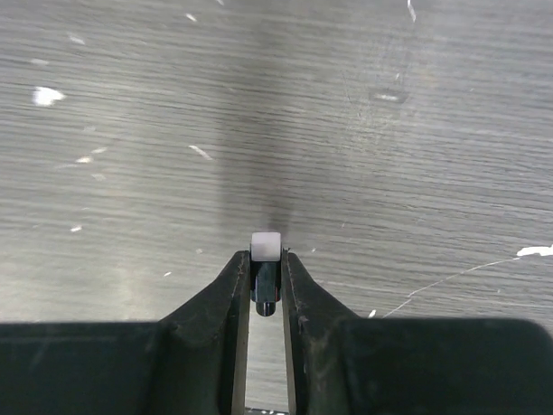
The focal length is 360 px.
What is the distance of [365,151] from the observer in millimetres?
149

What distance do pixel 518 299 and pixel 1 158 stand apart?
0.850 feet

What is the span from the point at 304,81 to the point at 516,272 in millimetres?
141

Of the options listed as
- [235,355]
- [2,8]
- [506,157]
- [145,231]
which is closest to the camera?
[235,355]

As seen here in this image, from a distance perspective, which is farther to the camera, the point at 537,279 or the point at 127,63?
the point at 537,279

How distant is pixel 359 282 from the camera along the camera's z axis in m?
0.181

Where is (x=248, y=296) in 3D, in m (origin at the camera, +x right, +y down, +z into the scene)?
(-0.010, 0.030, 0.119)

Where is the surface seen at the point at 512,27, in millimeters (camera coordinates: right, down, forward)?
(83, -63, 127)

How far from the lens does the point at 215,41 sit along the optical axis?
13.1 cm

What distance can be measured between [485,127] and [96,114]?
158mm

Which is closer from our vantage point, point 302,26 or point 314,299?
point 314,299

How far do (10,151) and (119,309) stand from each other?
0.097 meters

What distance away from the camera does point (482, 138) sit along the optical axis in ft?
0.476

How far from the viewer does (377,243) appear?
17.0 centimetres

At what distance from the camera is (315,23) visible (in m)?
0.127

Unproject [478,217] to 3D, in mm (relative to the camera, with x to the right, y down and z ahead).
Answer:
(92, 5, 162)

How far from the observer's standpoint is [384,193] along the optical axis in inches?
6.20

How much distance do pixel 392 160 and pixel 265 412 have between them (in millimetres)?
188

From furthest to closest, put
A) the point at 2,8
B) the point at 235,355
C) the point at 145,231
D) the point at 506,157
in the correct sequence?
1. the point at 145,231
2. the point at 506,157
3. the point at 2,8
4. the point at 235,355

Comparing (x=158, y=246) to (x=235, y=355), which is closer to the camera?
(x=235, y=355)

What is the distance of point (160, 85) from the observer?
138 millimetres

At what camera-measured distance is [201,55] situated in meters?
0.133

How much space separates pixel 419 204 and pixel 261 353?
0.408 feet
